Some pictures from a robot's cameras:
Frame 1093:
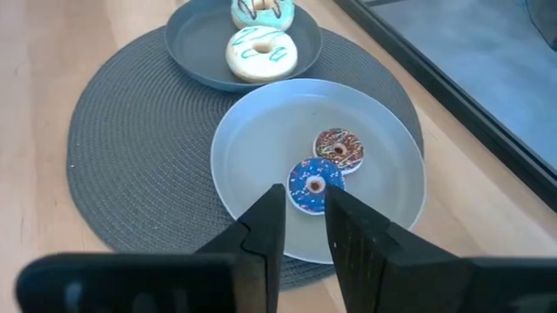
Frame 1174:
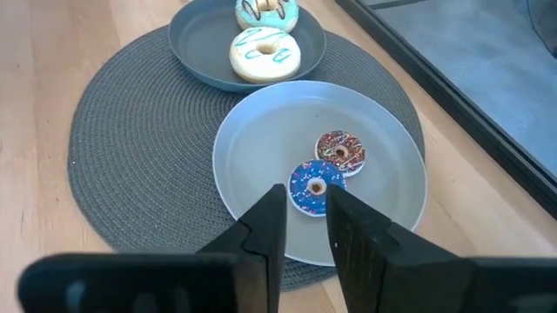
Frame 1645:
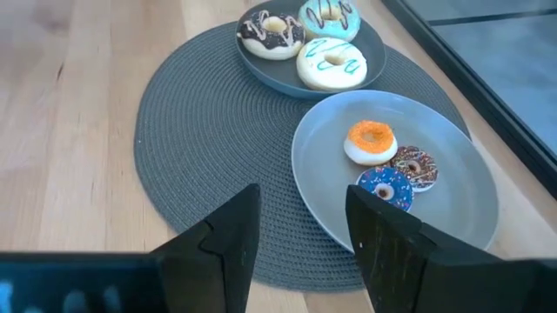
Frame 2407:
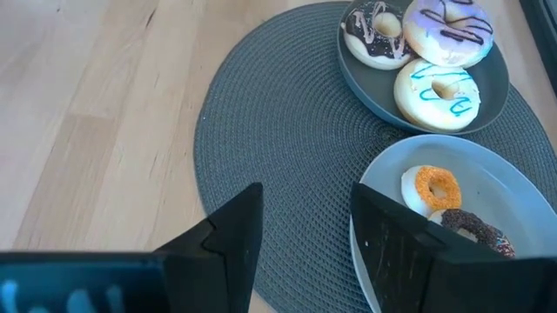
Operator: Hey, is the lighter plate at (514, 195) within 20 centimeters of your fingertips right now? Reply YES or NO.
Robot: NO
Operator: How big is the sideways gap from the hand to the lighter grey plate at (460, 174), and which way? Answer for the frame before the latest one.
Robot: Roughly 16.9 centimeters right for the lighter grey plate at (460, 174).
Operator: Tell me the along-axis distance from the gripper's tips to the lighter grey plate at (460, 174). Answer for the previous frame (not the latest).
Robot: Estimated 15.7 centimeters.
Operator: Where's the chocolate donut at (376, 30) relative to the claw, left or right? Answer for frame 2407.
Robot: Right for the chocolate donut at (376, 30).
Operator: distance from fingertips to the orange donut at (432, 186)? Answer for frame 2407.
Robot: That's about 17.7 centimeters.
